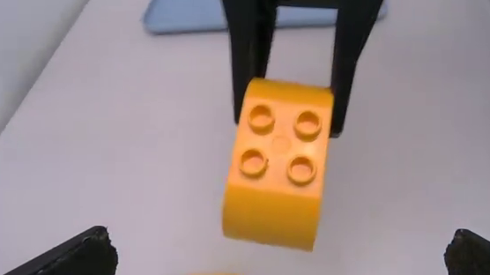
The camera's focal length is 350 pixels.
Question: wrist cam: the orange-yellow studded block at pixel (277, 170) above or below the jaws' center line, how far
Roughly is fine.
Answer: 1 centimetre up.

